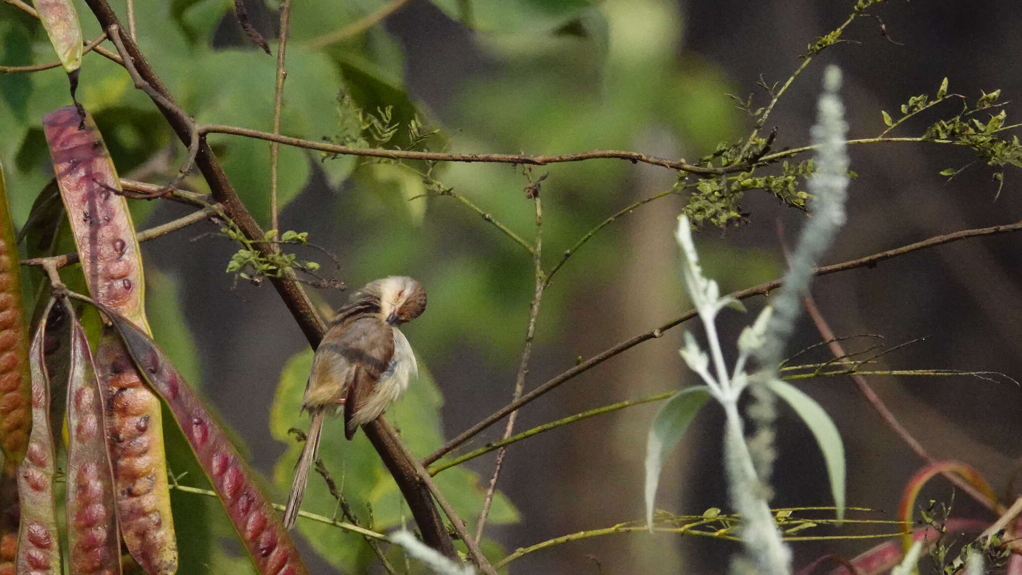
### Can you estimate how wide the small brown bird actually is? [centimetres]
4.3 centimeters.

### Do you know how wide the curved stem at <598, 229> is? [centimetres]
0.2 centimeters.

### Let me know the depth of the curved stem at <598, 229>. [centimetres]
50.5 centimeters.

